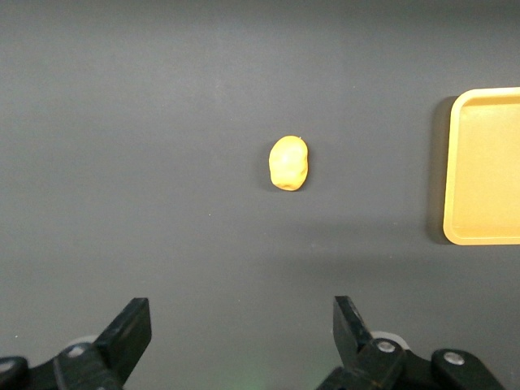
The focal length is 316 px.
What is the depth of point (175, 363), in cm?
66.6
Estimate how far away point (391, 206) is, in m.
0.575
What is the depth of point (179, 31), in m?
0.540
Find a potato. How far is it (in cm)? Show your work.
Location: (290, 163)
Edges: (288, 136), (288, 189)
Size in the image = 189 − 136 = 53 px
Actual size ≈ 9.3 cm
Distance = focal length × actual size ÷ size in the image = 316 × 9.3 ÷ 53 = 55.4 cm
